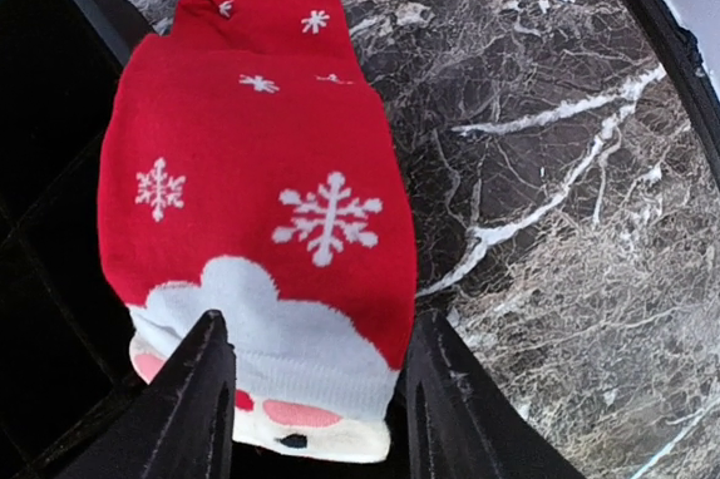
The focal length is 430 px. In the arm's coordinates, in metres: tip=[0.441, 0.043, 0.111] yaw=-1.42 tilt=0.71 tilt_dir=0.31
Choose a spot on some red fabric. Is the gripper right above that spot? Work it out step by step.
Red fabric: at (246, 146)
Where the gripper would land: (331, 321)
Offset right in the picture ≈ -0.020 m
Offset up in the picture ≈ 0.041 m
Picture right, in the arm's axes = (cos(yaw), sin(yaw)) = (cos(-1.42), sin(-1.42)) = (0.150, -0.989)
Picture up, in the arm's axes = (-sin(yaw), cos(yaw)) = (0.989, 0.150)
Move = offset right × picture right + offset up × picture up = -0.020 × (0.150, -0.989) + 0.041 × (0.989, 0.150) = (0.038, 0.026) m
Target = tip + move = (0.441, 0.043) + (0.038, 0.026) = (0.479, 0.069) m
Distance to move = √(0.038² + 0.026²) = 0.046 m
Lined up (within 0.02 m)? 0.046 ≥ 0.02, so no
